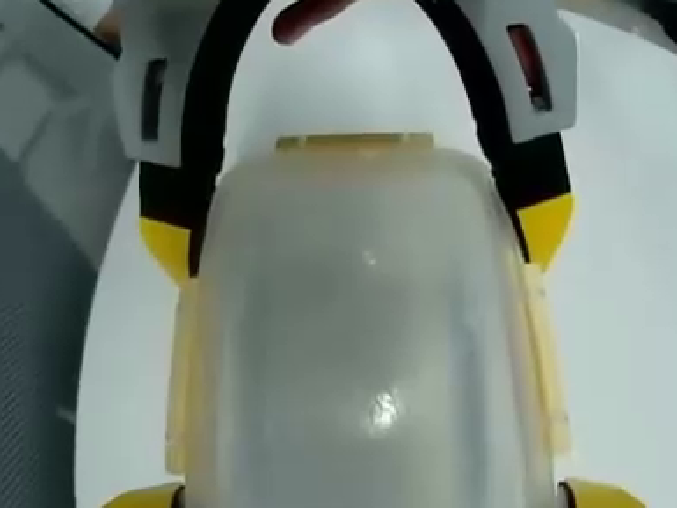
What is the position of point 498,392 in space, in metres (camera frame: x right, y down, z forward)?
(0.062, 0.053, 0.127)

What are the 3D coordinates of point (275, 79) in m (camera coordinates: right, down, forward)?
(-0.056, -0.151, 0.294)

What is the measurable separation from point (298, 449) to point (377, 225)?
10.0 cm

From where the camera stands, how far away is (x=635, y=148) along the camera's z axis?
0.249m

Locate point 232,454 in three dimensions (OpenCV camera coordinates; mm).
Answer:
(-41, 72, 119)

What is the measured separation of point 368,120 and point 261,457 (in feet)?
0.739

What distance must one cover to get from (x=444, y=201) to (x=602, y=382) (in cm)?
13.1

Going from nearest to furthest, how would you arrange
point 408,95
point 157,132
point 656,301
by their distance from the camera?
point 157,132
point 656,301
point 408,95

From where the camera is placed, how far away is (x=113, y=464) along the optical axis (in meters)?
0.152

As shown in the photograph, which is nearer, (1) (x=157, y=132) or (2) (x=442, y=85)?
(1) (x=157, y=132)

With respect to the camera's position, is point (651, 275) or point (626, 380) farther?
point (651, 275)

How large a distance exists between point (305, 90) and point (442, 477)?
28.0 cm

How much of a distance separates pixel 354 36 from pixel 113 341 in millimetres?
336

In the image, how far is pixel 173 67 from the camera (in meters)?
0.085

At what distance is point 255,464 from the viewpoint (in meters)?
0.118

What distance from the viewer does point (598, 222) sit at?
20.7 centimetres

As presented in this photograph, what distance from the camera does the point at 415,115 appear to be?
259mm

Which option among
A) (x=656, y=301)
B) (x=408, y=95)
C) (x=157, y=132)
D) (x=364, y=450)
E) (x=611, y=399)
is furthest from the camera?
(x=408, y=95)

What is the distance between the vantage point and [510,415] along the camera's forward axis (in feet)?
0.397

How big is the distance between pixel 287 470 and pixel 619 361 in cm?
18.5

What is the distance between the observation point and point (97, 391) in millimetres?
173

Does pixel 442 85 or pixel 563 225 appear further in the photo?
pixel 442 85

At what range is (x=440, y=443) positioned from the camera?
12.2cm
